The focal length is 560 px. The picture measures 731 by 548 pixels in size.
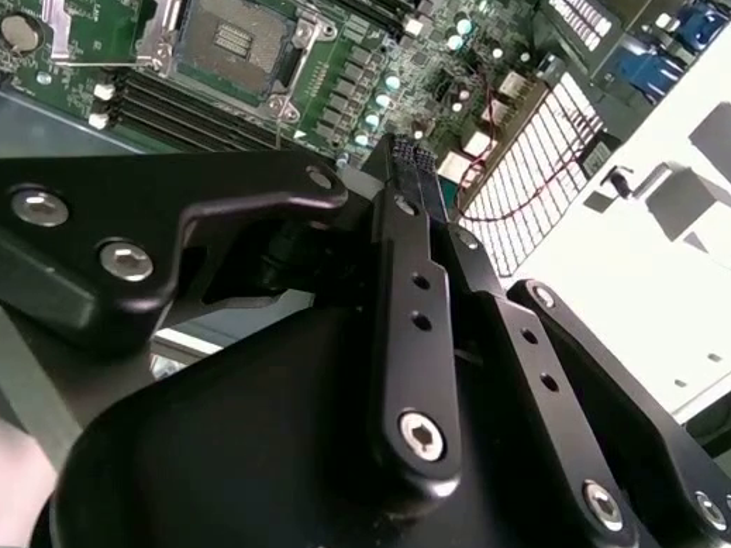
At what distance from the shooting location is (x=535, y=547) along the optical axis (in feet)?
0.245

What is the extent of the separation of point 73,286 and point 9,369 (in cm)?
1.8

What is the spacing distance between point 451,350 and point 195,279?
46mm

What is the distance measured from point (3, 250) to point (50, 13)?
24.5cm

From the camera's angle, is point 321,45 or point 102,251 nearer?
point 102,251

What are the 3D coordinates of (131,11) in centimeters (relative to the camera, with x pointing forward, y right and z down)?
(31.1, -13.2, -14.8)

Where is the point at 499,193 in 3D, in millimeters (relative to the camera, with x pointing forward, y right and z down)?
(296, 70, -42)

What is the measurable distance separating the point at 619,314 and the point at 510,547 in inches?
17.19

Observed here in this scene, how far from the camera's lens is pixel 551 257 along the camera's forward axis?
0.221 m

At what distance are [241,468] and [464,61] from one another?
0.303 meters

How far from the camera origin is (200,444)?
0.063 m

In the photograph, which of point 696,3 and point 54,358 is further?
point 696,3

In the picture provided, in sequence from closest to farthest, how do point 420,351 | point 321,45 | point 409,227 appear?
1. point 420,351
2. point 409,227
3. point 321,45

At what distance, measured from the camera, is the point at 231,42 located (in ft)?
1.043

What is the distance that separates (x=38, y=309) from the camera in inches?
2.80

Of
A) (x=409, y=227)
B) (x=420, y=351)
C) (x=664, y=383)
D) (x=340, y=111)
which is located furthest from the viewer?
(x=664, y=383)

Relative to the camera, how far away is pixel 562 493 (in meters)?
0.074

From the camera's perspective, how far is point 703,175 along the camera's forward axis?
0.375 meters

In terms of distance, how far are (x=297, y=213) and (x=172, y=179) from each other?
2.6 cm

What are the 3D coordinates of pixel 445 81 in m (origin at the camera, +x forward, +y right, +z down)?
(0.323, 0.046, -0.111)

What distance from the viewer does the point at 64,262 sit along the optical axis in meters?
0.069

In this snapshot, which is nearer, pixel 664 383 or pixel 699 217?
pixel 699 217

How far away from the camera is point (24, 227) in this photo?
0.230 ft
